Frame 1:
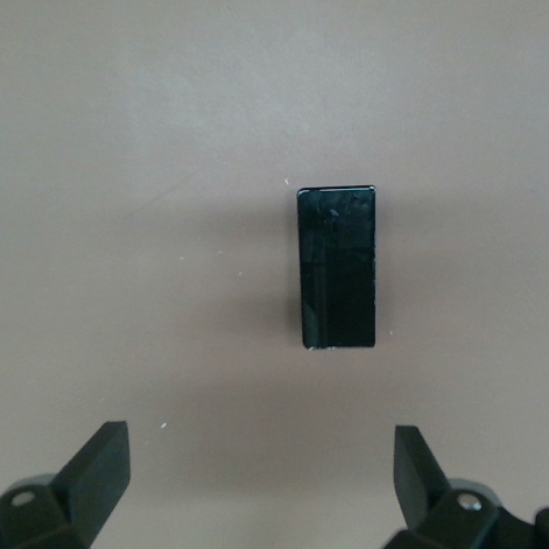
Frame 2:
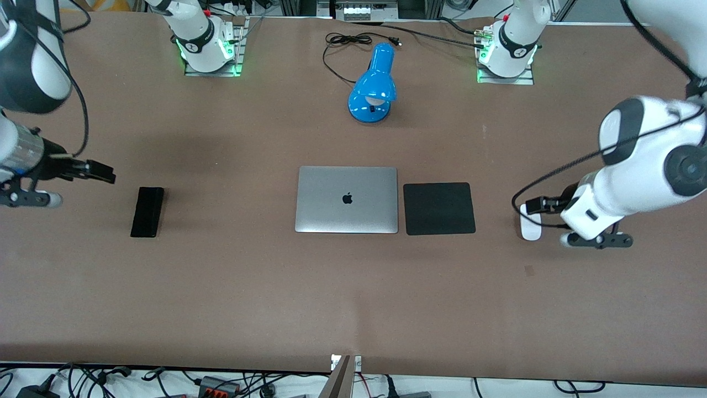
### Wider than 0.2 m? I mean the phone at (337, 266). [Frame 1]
nope

